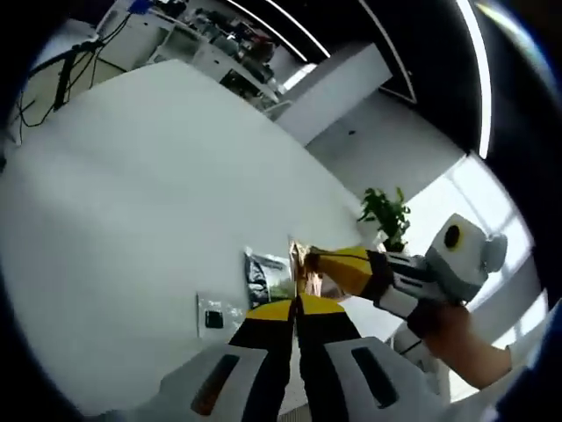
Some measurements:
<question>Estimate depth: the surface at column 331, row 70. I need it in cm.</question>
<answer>214.4 cm from the camera.</answer>
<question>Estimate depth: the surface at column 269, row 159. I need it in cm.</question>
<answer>61.8 cm from the camera.</answer>
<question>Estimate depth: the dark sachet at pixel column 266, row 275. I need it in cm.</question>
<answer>29.5 cm from the camera.</answer>
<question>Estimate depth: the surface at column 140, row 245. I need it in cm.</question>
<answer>16.8 cm from the camera.</answer>
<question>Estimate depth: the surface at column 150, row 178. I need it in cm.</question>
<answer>22.5 cm from the camera.</answer>
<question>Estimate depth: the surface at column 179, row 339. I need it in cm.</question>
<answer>13.8 cm from the camera.</answer>
